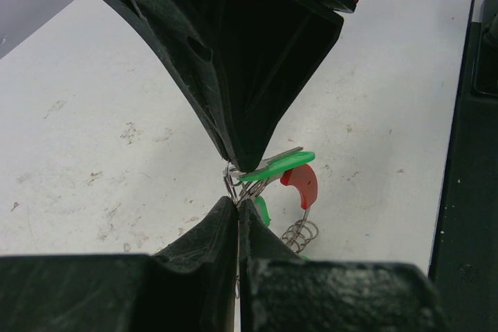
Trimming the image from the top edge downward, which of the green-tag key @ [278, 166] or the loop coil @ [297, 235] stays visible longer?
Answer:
the loop coil
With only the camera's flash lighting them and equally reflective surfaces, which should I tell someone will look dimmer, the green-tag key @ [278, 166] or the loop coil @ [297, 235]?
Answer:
the loop coil
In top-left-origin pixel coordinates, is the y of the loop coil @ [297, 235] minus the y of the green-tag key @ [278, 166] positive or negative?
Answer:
positive
